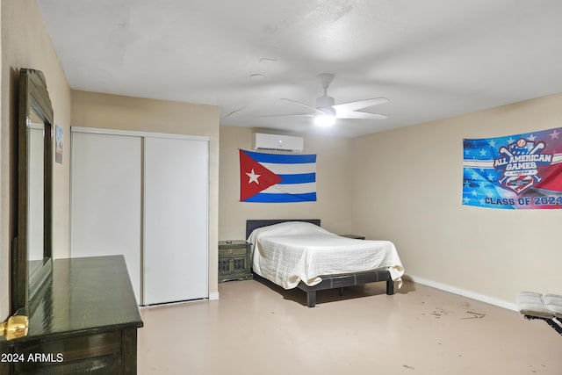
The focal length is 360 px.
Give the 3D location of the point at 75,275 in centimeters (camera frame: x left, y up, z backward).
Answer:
(116, -50, -202)

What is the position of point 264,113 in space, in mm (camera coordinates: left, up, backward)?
(219, 996, -4801)

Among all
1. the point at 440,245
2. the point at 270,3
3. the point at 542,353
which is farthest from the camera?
the point at 440,245

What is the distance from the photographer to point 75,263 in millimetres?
2365

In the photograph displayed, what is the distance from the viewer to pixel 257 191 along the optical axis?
19.4 ft

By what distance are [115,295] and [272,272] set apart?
3238mm

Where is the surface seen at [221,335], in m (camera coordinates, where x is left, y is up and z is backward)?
(0.55, -1.36, -3.29)

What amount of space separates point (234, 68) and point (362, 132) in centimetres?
350

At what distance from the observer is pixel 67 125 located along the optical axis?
3.44m

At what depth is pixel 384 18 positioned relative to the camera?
2146 millimetres

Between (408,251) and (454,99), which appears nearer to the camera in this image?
(454,99)

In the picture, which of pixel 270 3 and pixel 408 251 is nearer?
pixel 270 3

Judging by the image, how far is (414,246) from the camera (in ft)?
17.8

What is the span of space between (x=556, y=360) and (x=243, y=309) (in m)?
2.86

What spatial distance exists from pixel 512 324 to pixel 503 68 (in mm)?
2544

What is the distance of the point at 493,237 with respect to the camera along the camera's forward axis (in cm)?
435

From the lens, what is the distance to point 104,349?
1.30 meters

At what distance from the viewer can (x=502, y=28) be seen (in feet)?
7.48

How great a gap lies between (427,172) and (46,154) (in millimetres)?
4699

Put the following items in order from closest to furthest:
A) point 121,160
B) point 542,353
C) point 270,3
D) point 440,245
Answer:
point 270,3
point 542,353
point 121,160
point 440,245

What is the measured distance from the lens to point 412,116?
15.9ft

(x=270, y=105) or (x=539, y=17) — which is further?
(x=270, y=105)

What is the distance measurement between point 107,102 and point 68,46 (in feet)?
4.30
